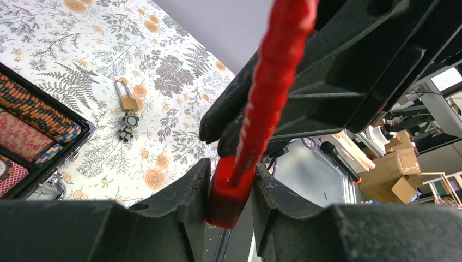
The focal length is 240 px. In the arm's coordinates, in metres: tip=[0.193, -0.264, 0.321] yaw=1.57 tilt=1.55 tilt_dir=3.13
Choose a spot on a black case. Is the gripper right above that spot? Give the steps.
Black case: at (43, 174)
Spot straight below the gripper: (228, 162)
Gap right in the picture ≈ -0.111 m
Gap up in the picture ≈ 0.071 m (measured parallel to the ground, though from here the point appears below the landing spot)
Picture right, in the arm's axes = (cos(yaw), sin(yaw)) = (cos(1.57), sin(1.57)) = (0.001, 1.000)
Picture up, in the arm's axes = (-sin(yaw), cos(yaw)) = (-1.000, 0.001)
Move = gap right * picture right + gap up * picture up = -0.111 * (0.001, 1.000) + 0.071 * (-1.000, 0.001) = (-0.071, -0.111) m
New position = tip + move = (0.193, -0.264) + (-0.071, -0.111) = (0.122, -0.375) m
Distance to move = sqrt((-0.071)^2 + (-0.111)^2) = 0.132 m
Lined up (within 0.02 m)? 0.132 >= 0.02, so no
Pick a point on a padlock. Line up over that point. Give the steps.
Padlock: at (129, 105)
Spot straight below the gripper: (228, 162)
Gap right in the picture ≈ -0.042 m
Gap up in the picture ≈ 0.264 m
Picture right, in the arm's axes = (cos(yaw), sin(yaw)) = (cos(1.57), sin(1.57)) = (0.001, 1.000)
Picture up, in the arm's axes = (-sin(yaw), cos(yaw)) = (-1.000, 0.001)
Move = gap right * picture right + gap up * picture up = -0.042 * (0.001, 1.000) + 0.264 * (-1.000, 0.001) = (-0.264, -0.042) m
New position = tip + move = (0.193, -0.264) + (-0.264, -0.042) = (-0.071, -0.306) m
Distance to move = sqrt((-0.264)^2 + (-0.042)^2) = 0.267 m
Lined up already (within 0.02 m)? 0.267 >= 0.02, so no
